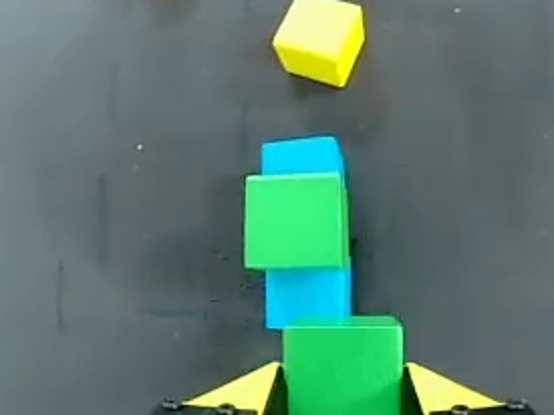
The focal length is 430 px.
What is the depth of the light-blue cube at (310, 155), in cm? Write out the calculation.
Physical size ≈ 3.1 cm
Endpoints: (263, 154), (341, 156)
Size in pixels = √((341 − 263)² + (156 − 154)²) = 78 px
Distance from the camera = focal length × physical size / size in pixels = 430 × 3.1 / 78 = 17.1 cm
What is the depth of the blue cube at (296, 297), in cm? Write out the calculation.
Physical size ≈ 3.2 cm
Endpoints: (266, 299), (350, 296)
Size in pixels = √((350 − 266)² + (299 − 296)²) = 84 px
Distance from the camera = focal length × physical size / size in pixels = 430 × 3.2 / 84 = 16.4 cm
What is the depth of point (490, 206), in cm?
18.3
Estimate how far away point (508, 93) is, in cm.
19.0
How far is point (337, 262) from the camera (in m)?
0.13
